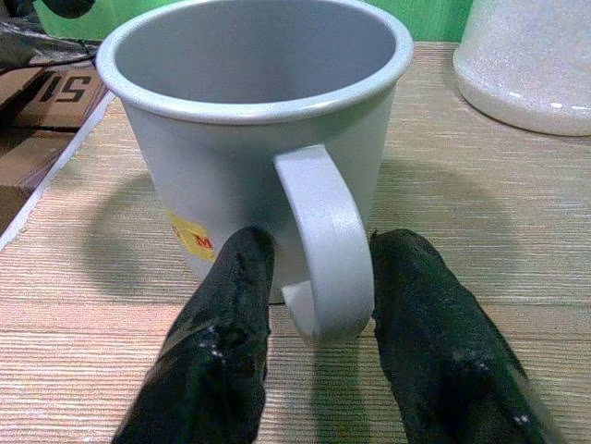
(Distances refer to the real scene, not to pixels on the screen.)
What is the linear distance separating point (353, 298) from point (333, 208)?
0.70 inches

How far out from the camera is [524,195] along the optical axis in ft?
0.568

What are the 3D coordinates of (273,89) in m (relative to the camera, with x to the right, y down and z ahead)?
(-0.009, -0.051, 0.148)

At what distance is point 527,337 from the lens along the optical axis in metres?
0.127

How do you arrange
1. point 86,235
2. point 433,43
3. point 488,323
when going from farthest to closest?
1. point 433,43
2. point 86,235
3. point 488,323

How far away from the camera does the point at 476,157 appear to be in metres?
0.193

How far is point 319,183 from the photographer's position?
0.257 feet

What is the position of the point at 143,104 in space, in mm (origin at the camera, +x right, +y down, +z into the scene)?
(-35, -26, 84)

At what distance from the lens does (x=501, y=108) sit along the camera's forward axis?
208 millimetres

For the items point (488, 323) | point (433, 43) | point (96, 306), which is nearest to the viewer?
point (488, 323)

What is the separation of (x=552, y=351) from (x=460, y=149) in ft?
0.361

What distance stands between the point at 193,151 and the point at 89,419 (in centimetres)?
9.1

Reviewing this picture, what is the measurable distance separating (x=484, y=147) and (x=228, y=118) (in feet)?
0.550

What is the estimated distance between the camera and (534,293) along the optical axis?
0.453ft

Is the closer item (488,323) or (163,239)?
(488,323)

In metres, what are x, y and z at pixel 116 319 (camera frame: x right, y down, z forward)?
(-0.066, 0.037, 0.137)

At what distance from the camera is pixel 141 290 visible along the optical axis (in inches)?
5.72

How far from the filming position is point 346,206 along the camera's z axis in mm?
76

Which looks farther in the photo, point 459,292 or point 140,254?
point 140,254

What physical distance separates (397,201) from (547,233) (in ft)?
0.206

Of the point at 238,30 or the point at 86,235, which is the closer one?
the point at 238,30

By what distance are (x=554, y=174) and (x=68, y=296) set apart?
8.85 inches

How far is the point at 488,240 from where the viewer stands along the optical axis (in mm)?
156
